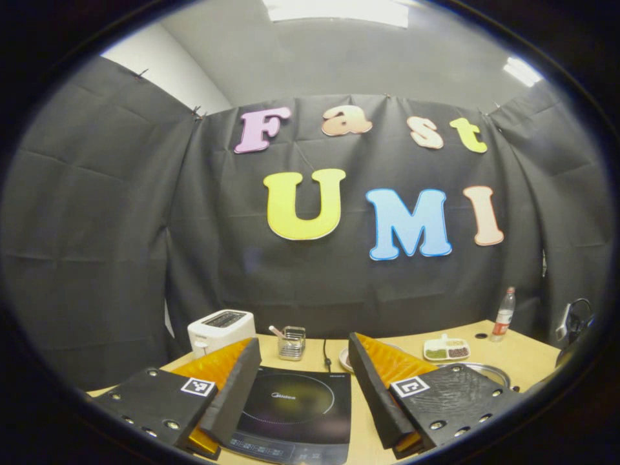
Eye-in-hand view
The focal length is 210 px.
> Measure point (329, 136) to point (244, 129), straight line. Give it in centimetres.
48.0 centimeters.
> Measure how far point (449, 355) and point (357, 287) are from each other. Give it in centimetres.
47.5 centimeters.
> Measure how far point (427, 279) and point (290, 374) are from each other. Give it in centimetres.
65.7 centimeters.
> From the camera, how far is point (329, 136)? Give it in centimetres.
89.6 centimeters.
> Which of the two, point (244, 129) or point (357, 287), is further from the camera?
Point (244, 129).
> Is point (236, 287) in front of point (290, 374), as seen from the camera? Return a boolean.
False
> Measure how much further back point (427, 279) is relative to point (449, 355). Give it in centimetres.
30.8 centimeters.
